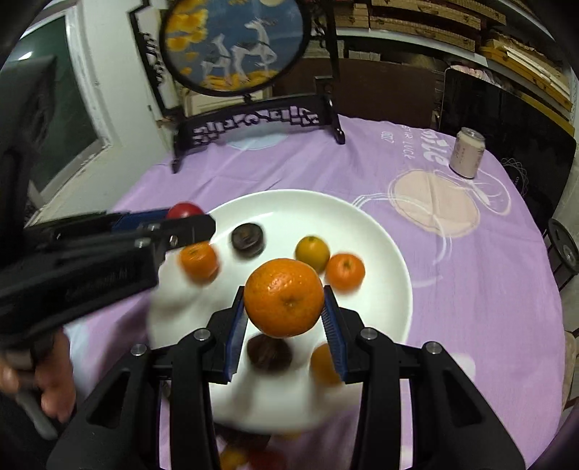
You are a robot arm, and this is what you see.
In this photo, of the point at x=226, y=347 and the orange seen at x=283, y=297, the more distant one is the orange seen at x=283, y=297.
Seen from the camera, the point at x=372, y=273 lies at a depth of 211 mm.
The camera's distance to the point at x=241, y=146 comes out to 472 mm.
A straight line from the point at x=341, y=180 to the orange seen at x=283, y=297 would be 282 mm long.
